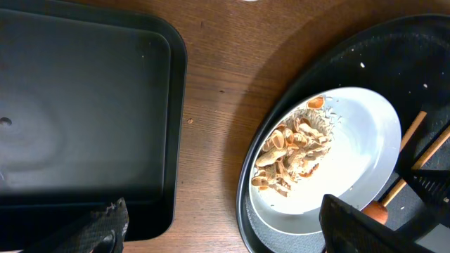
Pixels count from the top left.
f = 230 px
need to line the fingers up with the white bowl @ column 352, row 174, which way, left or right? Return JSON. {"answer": "right"}
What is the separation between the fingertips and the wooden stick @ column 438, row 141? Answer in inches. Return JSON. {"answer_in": 13.8}
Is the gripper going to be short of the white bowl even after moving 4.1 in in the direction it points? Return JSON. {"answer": true}
